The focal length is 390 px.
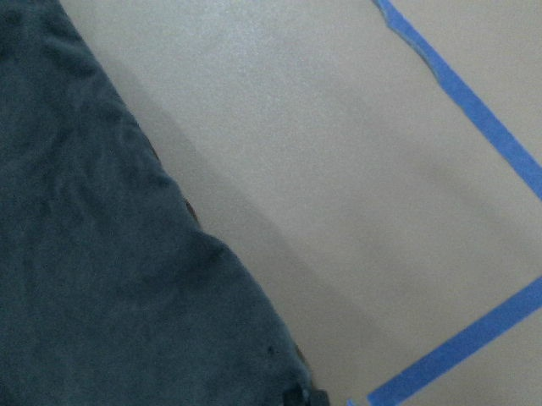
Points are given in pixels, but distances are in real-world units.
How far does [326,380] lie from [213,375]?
0.05 meters

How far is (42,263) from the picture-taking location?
201mm

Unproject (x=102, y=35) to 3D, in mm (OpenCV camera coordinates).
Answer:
(-99, -98, 228)

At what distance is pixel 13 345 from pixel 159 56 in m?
0.17

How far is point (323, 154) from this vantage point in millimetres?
194

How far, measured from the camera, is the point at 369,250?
0.596 feet

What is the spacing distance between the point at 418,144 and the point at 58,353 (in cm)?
20.3

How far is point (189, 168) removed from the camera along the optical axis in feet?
0.67

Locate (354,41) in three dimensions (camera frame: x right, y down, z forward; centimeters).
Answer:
(4.3, -8.3, 20.3)

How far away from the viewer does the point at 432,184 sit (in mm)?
183

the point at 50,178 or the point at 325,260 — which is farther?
the point at 50,178

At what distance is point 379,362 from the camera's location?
17.2 cm

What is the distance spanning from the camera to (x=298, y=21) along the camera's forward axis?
0.689ft

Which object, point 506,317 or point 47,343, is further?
point 47,343

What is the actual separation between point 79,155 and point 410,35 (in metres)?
0.18

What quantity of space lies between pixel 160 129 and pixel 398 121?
0.12m

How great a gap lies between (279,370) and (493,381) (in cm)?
9.0

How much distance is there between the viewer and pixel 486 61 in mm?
190

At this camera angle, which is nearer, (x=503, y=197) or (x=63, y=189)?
(x=503, y=197)

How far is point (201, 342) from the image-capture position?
17.7 cm

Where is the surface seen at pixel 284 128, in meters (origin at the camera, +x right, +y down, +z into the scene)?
(0.006, -0.037, 0.200)
